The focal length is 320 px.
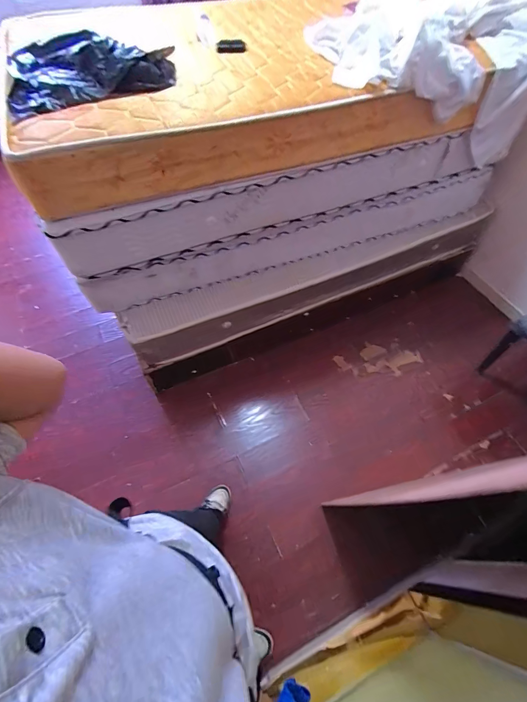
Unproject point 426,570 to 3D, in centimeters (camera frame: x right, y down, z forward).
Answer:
(57.4, 78.1, 110.4)

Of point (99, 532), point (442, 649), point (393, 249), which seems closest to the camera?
point (99, 532)

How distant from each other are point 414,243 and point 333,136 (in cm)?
72.6

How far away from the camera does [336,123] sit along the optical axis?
42.22 inches

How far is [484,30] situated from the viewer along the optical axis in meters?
1.220

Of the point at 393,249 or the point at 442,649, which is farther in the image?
the point at 393,249

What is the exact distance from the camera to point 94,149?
0.879m

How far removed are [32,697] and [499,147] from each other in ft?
6.275

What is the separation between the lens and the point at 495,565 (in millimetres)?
912

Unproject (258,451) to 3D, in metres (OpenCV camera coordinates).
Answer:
(-0.022, 0.456, 1.424)

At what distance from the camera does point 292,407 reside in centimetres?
154.4

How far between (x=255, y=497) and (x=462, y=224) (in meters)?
1.624

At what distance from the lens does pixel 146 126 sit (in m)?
0.933

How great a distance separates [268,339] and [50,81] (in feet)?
3.910

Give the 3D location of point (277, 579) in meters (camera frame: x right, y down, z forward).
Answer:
(0.053, 0.857, 1.170)

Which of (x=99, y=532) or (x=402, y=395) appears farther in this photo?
(x=402, y=395)

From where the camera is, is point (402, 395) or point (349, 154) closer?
point (349, 154)

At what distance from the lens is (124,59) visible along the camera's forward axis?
0.909m

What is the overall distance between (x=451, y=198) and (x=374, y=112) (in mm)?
670

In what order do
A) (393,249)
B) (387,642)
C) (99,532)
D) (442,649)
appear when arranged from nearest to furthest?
1. (99,532)
2. (442,649)
3. (387,642)
4. (393,249)

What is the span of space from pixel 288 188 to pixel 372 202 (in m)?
0.413

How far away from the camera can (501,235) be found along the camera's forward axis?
162.6 cm

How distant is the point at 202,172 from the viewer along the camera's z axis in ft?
3.450
